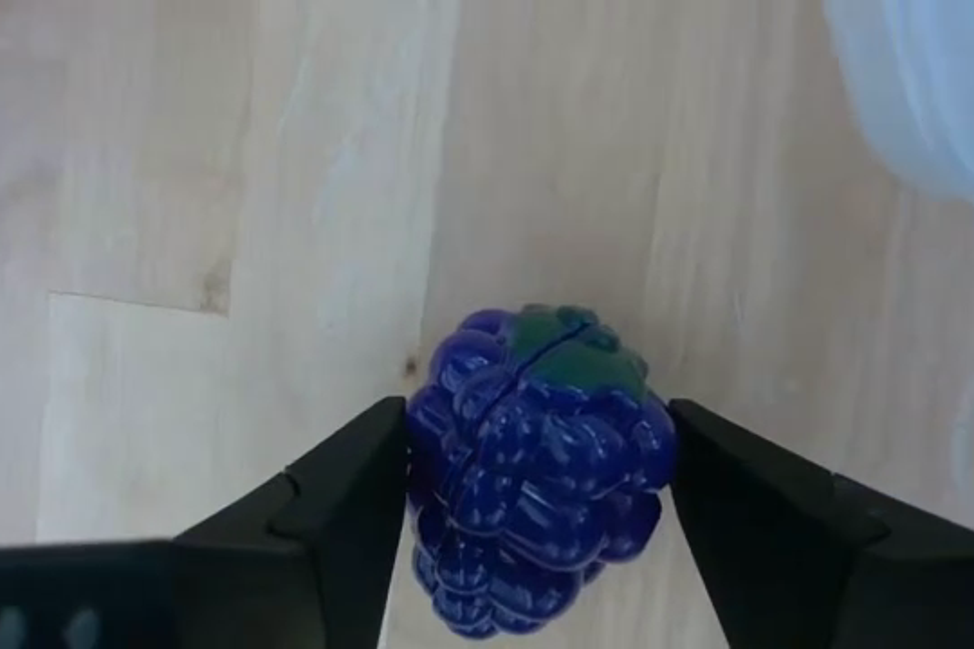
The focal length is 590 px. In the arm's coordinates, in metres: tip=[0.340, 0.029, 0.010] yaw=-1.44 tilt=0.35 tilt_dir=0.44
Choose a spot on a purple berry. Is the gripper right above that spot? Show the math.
Purple berry: pixel (532, 473)
Spot straight below the gripper: (547, 430)
Offset right in the picture ~ -0.001 m
Offset up in the picture ~ -0.002 m
Picture right, in the arm's axes = (cos(yaw), sin(yaw)) = (cos(-1.44), sin(-1.44)) = (0.130, -0.991)
Picture up, in the arm's axes = (-sin(yaw), cos(yaw)) = (0.991, 0.130)
Move = offset right * picture right + offset up * picture up = -0.001 * (0.130, -0.991) + (-0.002) * (0.991, 0.130) = (-0.002, 0.001) m
Goal = tip + move = (0.340, 0.029) + (-0.002, 0.001) = (0.338, 0.030) m
Distance to move = sqrt((-0.002)**2 + 0.001**2) = 0.002 m
Lined up (within 0.02 m)? 0.002 < 0.02, so yes
